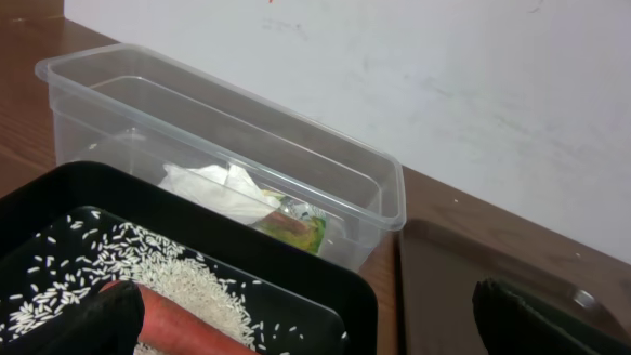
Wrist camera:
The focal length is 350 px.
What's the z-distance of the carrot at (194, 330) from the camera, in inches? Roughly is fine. Approximately 9 inches
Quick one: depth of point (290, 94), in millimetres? Approximately 599 millimetres
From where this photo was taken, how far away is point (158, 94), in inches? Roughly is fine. Approximately 16 inches
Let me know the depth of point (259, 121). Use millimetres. Approximately 395 millimetres
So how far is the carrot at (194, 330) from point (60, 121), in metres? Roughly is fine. Approximately 0.22 metres
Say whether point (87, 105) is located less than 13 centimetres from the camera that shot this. No
